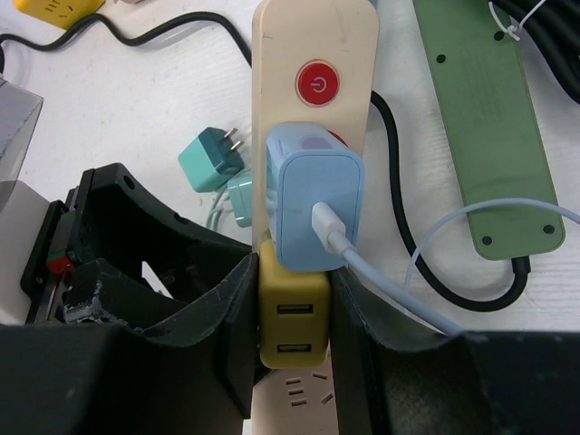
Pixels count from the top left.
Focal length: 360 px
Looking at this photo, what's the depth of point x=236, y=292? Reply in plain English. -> 10.5 centimeters, roughly.
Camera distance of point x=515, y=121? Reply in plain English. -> Roughly 20.4 centimeters.
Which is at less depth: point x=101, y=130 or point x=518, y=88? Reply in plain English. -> Point x=518, y=88 is nearer the lens.
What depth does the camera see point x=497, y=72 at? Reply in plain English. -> Point x=497, y=72 sits about 20.6 centimeters away.
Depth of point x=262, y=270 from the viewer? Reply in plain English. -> Depth: 12.9 centimeters.
